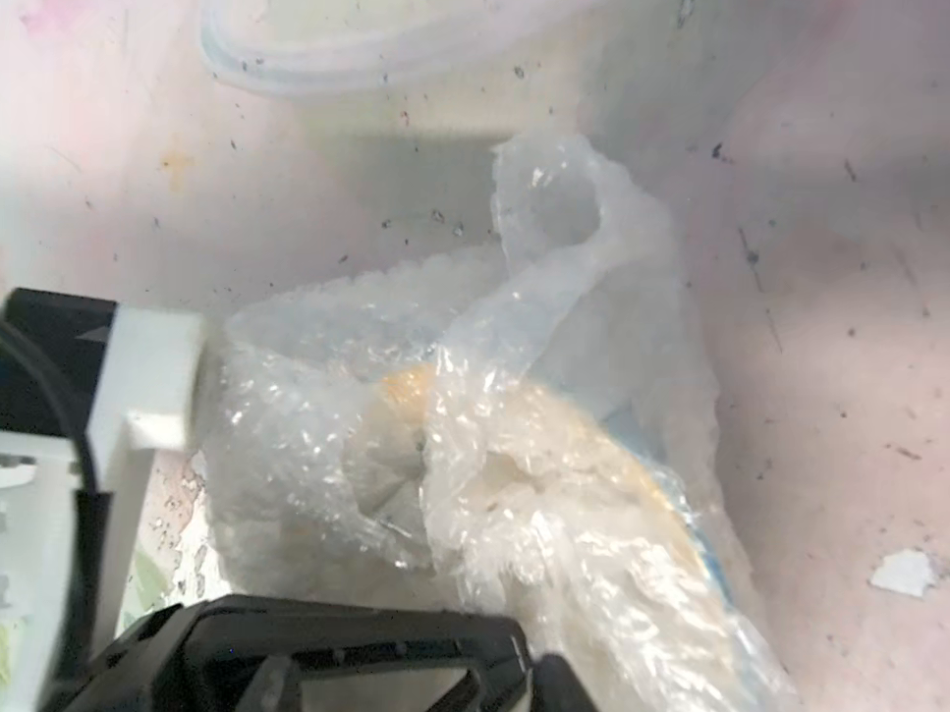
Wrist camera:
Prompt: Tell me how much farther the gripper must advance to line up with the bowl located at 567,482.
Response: 1.6 inches.

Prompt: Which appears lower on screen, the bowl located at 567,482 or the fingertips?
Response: The fingertips.

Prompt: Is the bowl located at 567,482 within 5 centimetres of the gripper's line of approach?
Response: Yes.

